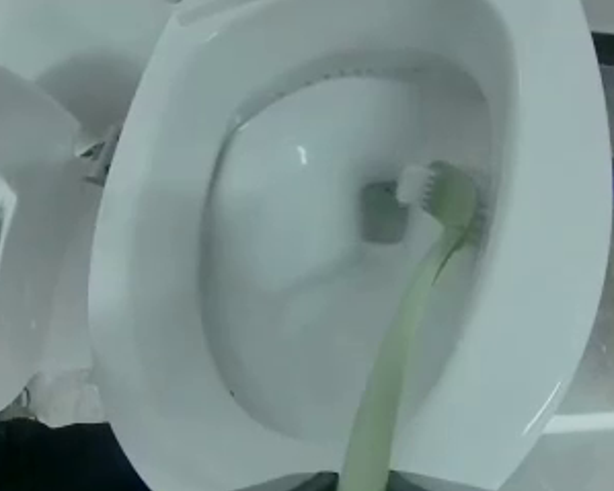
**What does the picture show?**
A pale green brush with white bristles is being held inside a white toilet bowl, seen from above.

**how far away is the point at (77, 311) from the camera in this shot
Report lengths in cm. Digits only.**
75.4

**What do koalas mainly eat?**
Koalas mainly eat eucalyptus leaves.

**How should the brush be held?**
Grip it firmly by the handle, well away from the bristles.

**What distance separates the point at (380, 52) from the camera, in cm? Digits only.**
28.4

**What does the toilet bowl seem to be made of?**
It seems to be made of glossy white ceramic.

